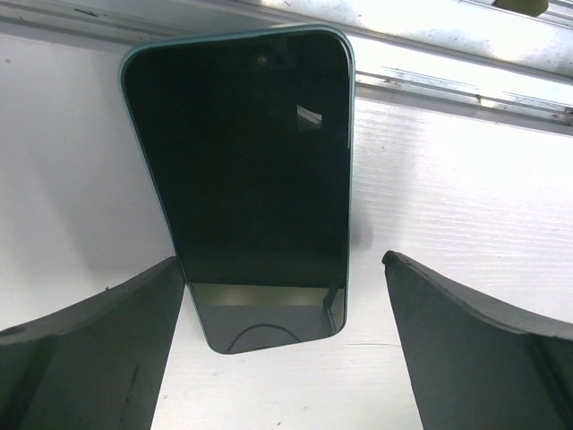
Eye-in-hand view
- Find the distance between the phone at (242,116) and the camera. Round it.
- approx. 4 inches
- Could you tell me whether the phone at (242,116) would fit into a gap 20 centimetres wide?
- yes
